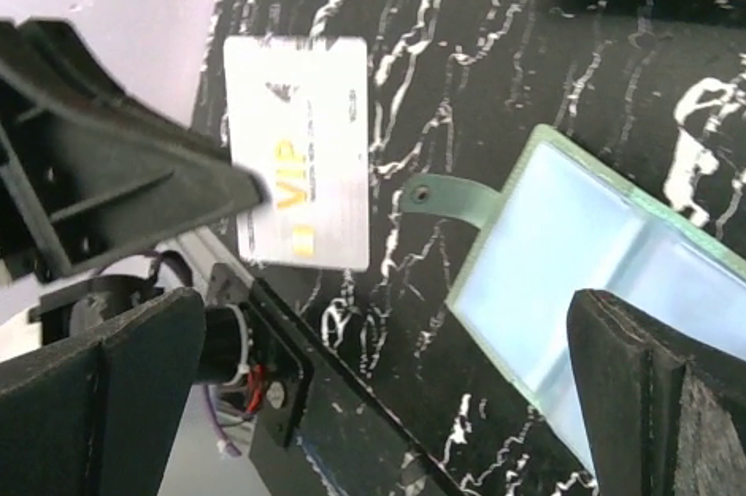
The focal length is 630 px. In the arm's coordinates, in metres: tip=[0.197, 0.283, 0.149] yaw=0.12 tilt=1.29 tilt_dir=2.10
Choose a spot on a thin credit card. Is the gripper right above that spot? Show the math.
Thin credit card: pixel (296, 89)
Going straight down, the gripper lands at: (682, 318)
Gap right in the picture ~ -0.067 m
Gap up in the picture ~ 0.081 m
Picture right, in the arm's axes = (cos(yaw), sin(yaw)) = (cos(0.12), sin(0.12)) = (0.993, 0.120)
Picture up, in the arm's axes = (-sin(yaw), cos(yaw)) = (-0.120, 0.993)
Move = gap right * picture right + gap up * picture up = -0.067 * (0.993, 0.120) + 0.081 * (-0.120, 0.993) = (-0.076, 0.072) m
New position = tip + move = (0.197, 0.283) + (-0.076, 0.072) = (0.121, 0.355) m
Length of the move = sqrt((-0.076)**2 + 0.072**2) = 0.105 m
Lined up (within 0.02 m)? 0.105 >= 0.02, so no
